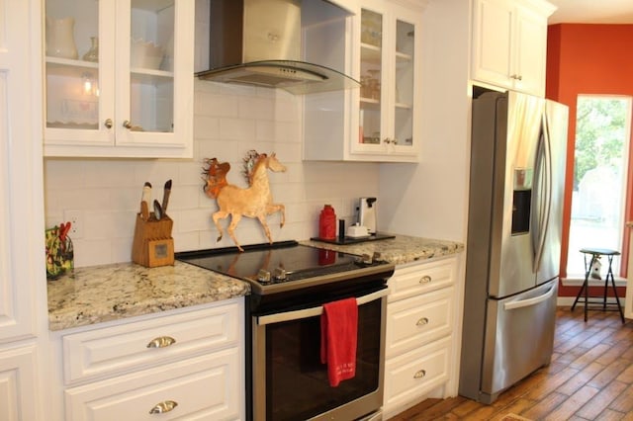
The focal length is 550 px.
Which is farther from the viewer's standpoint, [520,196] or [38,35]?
[520,196]

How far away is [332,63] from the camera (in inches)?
116

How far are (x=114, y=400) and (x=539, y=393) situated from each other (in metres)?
2.55

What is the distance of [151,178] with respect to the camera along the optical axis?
2512 mm

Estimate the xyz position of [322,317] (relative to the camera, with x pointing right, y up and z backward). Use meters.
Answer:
(0.03, -0.44, -2.27)

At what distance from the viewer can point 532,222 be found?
3.31m

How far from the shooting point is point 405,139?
10.8 feet

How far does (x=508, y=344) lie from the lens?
3270mm

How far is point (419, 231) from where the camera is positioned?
3.42 m

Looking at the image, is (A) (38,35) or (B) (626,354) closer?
(A) (38,35)

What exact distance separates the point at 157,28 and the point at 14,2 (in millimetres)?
719

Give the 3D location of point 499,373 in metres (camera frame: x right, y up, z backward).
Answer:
(1.07, -0.95, -3.22)

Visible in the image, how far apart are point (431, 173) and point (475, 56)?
71cm

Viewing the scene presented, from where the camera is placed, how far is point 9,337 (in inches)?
62.2

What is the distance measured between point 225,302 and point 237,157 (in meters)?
0.98

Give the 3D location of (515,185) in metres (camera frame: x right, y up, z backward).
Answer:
(1.13, 0.14, -3.15)

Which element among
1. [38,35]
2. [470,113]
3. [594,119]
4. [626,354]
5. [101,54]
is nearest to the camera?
[38,35]

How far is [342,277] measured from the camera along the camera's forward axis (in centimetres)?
233

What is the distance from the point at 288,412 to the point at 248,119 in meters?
1.45

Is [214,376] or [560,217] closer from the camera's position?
[214,376]

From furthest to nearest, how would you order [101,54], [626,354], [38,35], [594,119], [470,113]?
1. [594,119]
2. [626,354]
3. [470,113]
4. [101,54]
5. [38,35]

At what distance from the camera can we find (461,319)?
3.27 metres

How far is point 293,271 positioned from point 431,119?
59.7 inches
